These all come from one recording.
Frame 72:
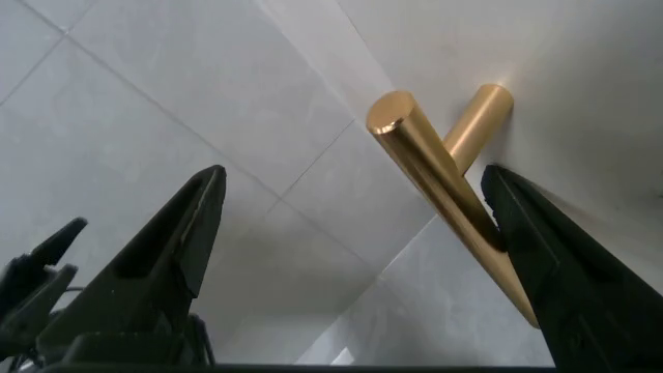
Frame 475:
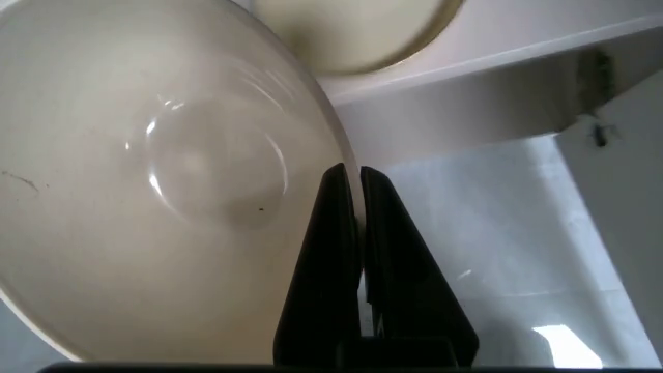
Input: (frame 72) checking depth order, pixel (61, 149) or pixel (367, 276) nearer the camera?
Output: pixel (61, 149)
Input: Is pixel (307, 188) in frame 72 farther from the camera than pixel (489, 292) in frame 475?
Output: yes
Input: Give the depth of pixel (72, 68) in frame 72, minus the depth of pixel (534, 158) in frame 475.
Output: -89 mm
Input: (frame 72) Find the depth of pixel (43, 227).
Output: 550 mm
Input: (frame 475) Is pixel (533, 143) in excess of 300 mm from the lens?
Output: yes
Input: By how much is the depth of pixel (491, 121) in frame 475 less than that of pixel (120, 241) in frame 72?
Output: 121 mm
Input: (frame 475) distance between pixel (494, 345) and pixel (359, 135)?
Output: 422 mm
